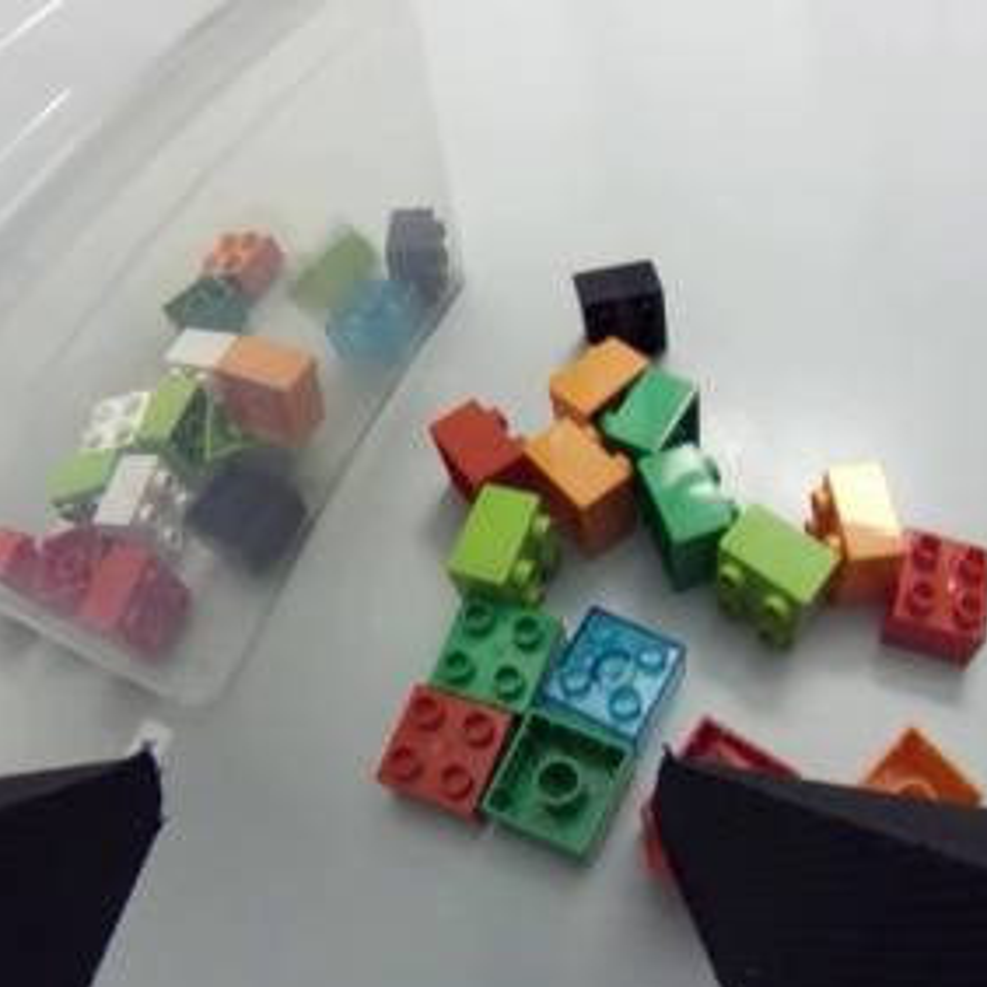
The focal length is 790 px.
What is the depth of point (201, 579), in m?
0.242
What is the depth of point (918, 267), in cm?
27.2
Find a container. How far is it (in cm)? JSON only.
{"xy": [176, 134], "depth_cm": 15.5}
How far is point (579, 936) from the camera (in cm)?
20.0
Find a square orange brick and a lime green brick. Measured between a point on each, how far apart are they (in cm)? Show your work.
Square orange brick: pixel (582, 474), depth ≈ 23.6 cm
Lime green brick: pixel (775, 561), depth ≈ 20.3 cm
Gap in the image plane ≈ 5.5 cm
Depth gap = 23.6 - 20.3 = 3.3 cm
Total distance = √(gap in the image plane² + depth gap²) = √(5.5² + 3.3²) = 6.4 cm
